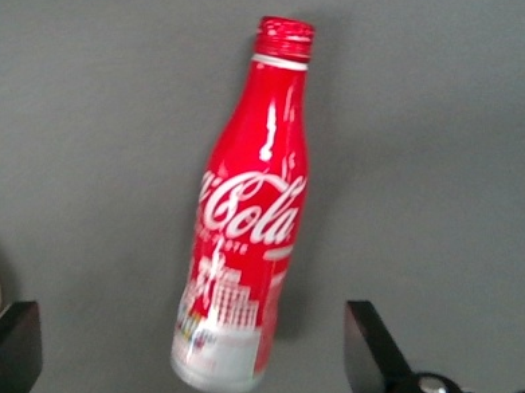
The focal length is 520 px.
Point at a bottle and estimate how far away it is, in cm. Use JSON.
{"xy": [254, 183], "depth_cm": 22.2}
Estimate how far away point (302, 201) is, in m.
0.236
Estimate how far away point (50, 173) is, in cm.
29.5
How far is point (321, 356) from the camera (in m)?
0.302
